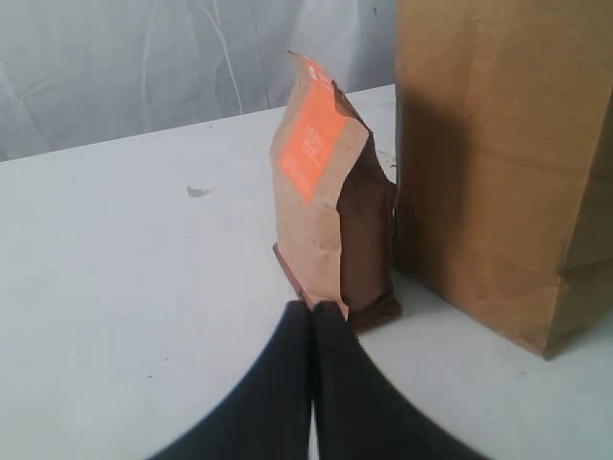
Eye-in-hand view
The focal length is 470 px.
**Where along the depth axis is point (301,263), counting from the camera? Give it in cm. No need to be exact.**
33 centimeters

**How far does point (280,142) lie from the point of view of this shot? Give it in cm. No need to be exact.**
35 centimeters

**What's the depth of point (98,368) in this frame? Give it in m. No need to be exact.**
0.32 meters

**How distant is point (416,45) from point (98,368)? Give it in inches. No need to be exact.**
11 inches

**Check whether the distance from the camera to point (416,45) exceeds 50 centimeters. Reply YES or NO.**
NO

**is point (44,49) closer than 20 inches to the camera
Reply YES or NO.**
NO

